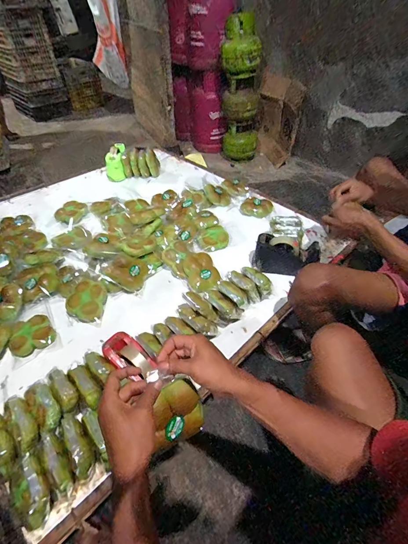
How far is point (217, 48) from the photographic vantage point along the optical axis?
1.798m

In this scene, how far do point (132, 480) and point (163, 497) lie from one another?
0.587 meters

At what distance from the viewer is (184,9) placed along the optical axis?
1.774 meters

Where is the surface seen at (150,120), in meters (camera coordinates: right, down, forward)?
(-0.435, -1.234, 2.313)

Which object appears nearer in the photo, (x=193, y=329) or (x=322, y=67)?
(x=193, y=329)

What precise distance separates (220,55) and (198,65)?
0.196 m

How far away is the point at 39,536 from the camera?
1.651 ft

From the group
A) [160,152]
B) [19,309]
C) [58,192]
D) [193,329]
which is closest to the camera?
[193,329]

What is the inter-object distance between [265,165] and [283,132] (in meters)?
0.239

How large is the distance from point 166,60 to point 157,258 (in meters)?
1.533

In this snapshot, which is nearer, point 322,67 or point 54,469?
point 54,469

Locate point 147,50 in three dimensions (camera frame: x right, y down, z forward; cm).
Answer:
(-36.1, -142.5, 182.8)

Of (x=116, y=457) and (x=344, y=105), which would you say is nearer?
(x=116, y=457)

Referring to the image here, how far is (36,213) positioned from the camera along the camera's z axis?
1161 millimetres

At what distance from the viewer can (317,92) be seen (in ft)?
5.718

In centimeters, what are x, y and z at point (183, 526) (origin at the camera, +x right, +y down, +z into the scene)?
(-5.2, 65.9, 73.4)

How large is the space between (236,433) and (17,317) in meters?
0.705

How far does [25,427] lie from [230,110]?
2133 mm

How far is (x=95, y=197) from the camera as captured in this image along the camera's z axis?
4.023 feet

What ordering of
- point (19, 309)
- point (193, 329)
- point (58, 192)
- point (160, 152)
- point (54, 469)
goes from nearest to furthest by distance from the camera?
point (54, 469) < point (193, 329) < point (19, 309) < point (58, 192) < point (160, 152)

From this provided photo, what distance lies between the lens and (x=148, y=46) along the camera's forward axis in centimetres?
178.3

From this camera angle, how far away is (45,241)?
1.023 metres

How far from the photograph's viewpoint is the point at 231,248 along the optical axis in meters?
1.098
